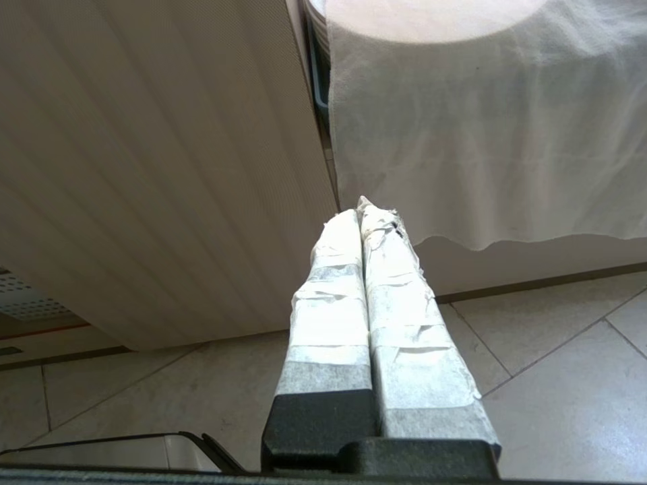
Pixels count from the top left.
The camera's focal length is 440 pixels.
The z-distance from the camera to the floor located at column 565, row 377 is 627 mm.
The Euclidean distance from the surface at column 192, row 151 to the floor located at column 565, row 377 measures 602 mm.
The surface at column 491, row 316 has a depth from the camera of 699 mm.
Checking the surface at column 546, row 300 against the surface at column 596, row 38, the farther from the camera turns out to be the surface at column 546, row 300.
